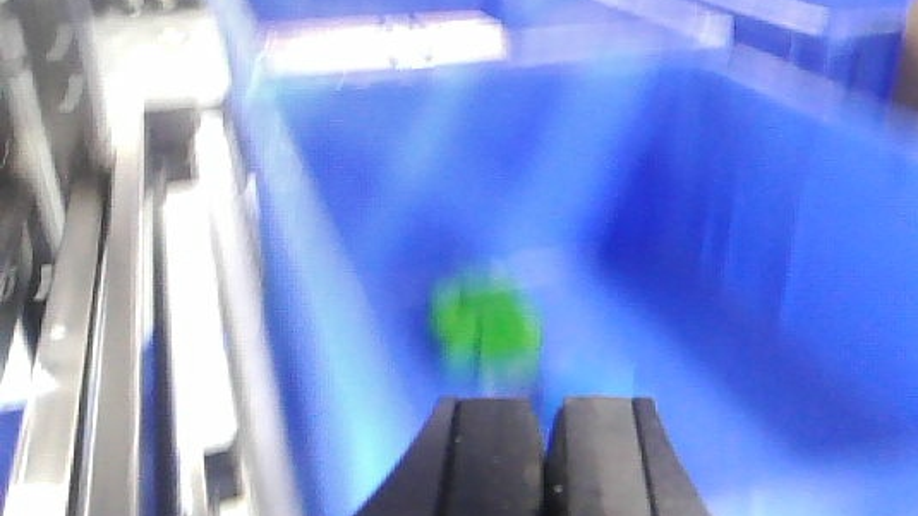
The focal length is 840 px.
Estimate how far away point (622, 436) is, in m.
0.101
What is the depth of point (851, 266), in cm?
48.9
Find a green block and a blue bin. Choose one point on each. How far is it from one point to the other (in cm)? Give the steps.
Green block: pixel (484, 324), depth ≈ 51.1 cm
Blue bin: pixel (807, 268), depth ≈ 52.2 cm
Offset in the image plane ≈ 20.1 cm
Depth offset = 52.2 - 51.1 = 1.1 cm
Distance = sqrt(offset in the image plane^2 + depth offset^2) = sqrt(20.1^2 + 1.1^2) = 20.1 cm
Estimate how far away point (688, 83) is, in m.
0.587
